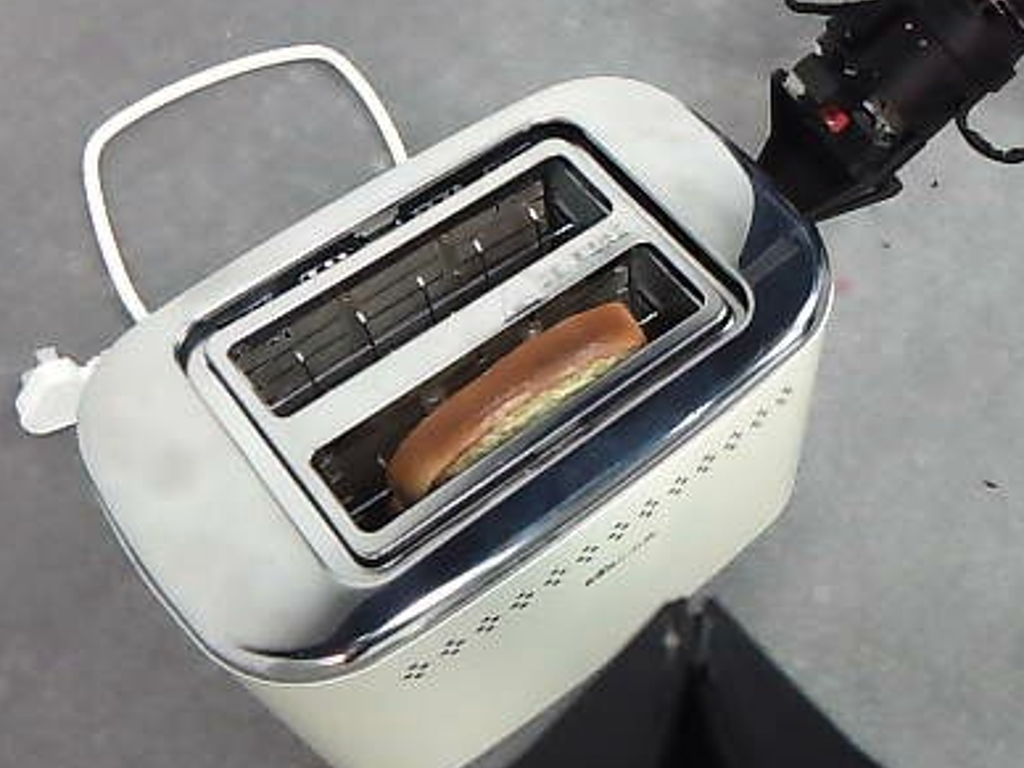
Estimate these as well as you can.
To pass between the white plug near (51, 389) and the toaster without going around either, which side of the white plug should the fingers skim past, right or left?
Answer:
right
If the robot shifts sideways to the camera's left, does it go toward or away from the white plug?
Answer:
toward
